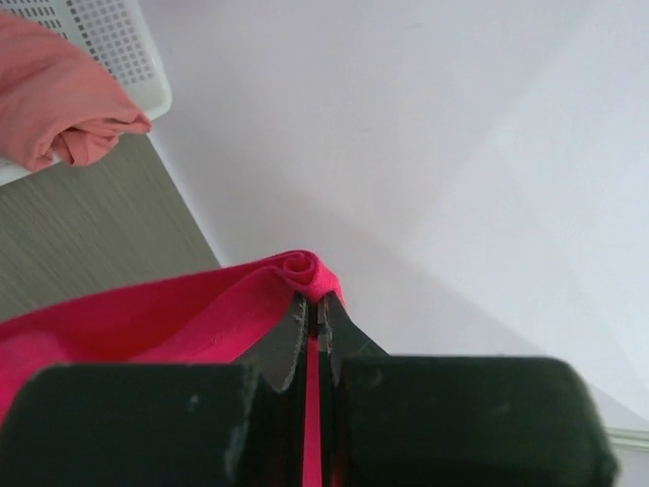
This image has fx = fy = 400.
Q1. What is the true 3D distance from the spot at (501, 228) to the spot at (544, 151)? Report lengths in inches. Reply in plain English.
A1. 5.6 inches

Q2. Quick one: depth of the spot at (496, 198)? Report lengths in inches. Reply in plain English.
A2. Close to 24.5 inches.

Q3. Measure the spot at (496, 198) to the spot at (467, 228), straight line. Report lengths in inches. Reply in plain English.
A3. Roughly 2.8 inches.

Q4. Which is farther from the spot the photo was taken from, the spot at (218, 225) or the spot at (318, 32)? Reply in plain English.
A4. The spot at (218, 225) is the more distant one.

